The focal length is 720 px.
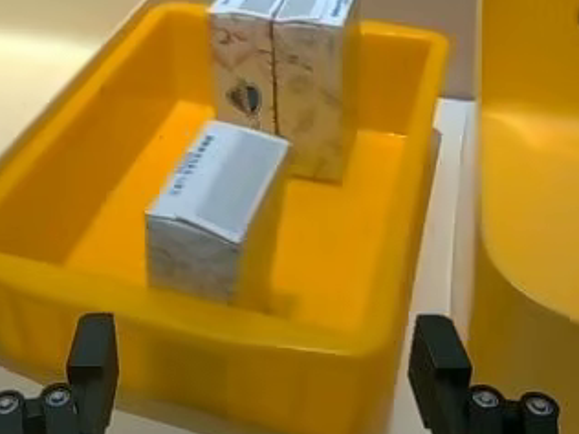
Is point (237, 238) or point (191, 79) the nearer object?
point (237, 238)

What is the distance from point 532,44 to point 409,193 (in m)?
0.19

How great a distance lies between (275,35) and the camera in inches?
14.17

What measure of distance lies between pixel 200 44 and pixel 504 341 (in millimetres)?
295

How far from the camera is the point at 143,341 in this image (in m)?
0.27

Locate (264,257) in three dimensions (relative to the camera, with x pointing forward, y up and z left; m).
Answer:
(0.284, -0.016, 0.010)

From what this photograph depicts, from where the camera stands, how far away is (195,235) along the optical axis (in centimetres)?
24.1

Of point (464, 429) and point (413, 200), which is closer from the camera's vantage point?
point (464, 429)

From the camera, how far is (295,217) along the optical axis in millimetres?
398

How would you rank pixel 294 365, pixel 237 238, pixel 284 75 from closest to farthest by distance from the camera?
pixel 237 238, pixel 294 365, pixel 284 75

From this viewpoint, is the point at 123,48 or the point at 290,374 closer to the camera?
the point at 290,374

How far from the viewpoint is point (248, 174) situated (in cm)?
26.0

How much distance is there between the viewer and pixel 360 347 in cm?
24.4

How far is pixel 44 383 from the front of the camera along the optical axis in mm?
314

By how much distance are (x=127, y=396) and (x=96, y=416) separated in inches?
6.67

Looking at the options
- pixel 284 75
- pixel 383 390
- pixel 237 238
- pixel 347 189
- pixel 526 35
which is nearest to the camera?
pixel 237 238

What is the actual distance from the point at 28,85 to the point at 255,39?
0.22 metres

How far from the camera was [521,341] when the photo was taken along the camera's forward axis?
213 mm

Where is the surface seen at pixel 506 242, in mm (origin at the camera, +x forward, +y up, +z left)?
(394, -13, -114)

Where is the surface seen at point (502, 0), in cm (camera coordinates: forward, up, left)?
(42.6, 12.6, -12.3)

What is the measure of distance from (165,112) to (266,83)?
0.11m

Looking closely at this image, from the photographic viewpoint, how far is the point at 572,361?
20.6 cm

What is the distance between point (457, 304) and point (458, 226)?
0.08m
